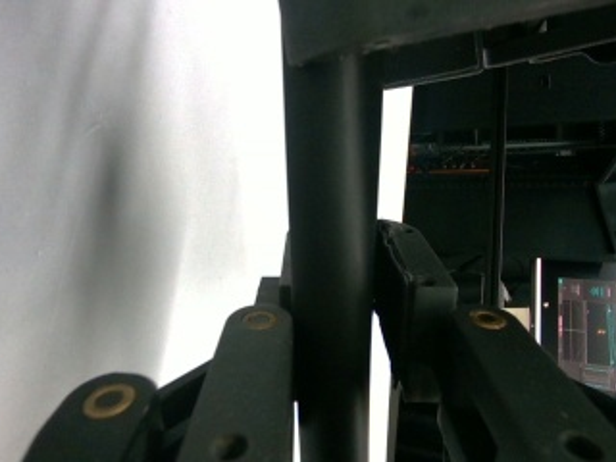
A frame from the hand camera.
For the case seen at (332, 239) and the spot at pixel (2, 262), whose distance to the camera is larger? It's the spot at pixel (2, 262).
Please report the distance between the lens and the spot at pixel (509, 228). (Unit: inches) Close to 68.8in.
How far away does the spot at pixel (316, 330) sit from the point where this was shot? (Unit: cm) 7.1cm.
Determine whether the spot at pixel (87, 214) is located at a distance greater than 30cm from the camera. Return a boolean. False
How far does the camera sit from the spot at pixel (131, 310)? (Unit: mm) Depth: 132mm.
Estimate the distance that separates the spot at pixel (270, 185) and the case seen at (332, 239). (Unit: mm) Roughly 144mm in a straight line.
